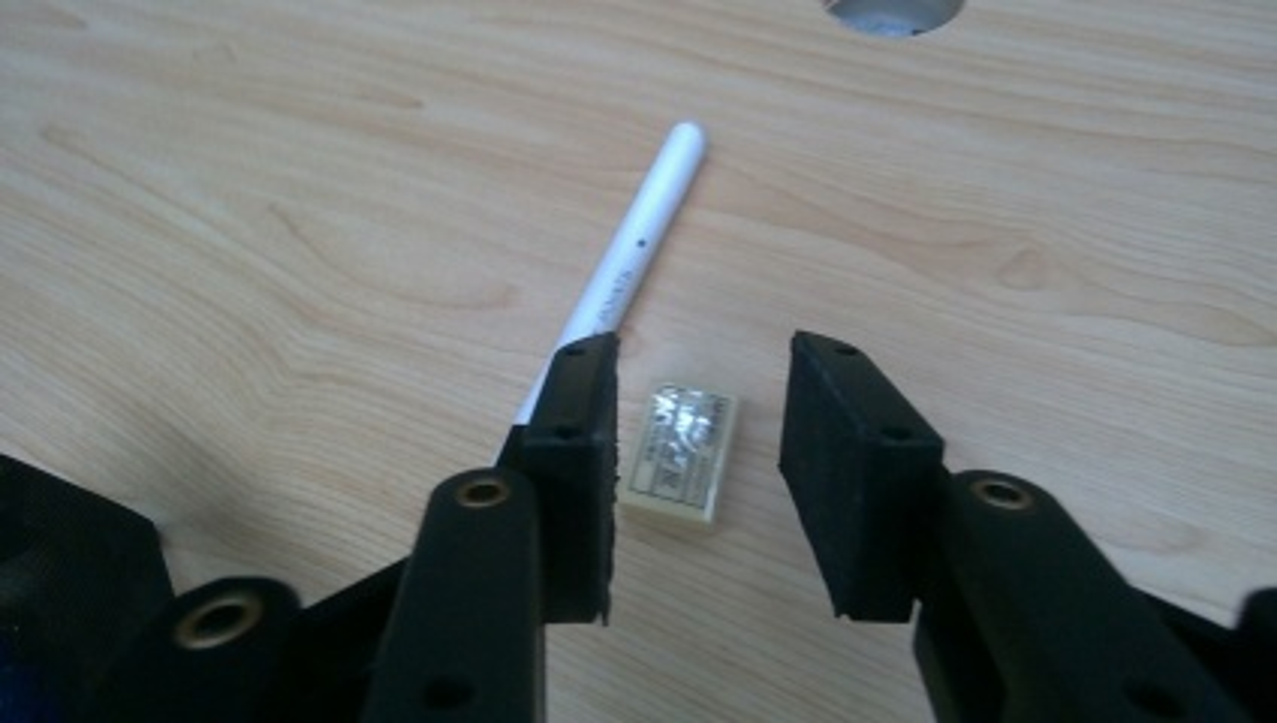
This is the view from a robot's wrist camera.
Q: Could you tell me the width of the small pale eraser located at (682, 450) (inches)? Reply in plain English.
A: The real-world width of the small pale eraser located at (682, 450) is close to 0.8 inches.
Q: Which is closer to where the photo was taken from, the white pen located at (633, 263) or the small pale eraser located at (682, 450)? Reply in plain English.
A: Of the white pen located at (633, 263) and the small pale eraser located at (682, 450), the one in front from the camera's view is the small pale eraser.
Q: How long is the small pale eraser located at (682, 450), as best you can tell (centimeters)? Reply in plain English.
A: Measured end to end, the small pale eraser located at (682, 450) is approximately 3.0 centimeters.
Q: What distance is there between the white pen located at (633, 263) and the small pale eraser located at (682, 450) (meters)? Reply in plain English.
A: In the real scene, the white pen located at (633, 263) and the small pale eraser located at (682, 450) are separated by 0.057 meters, point to point.
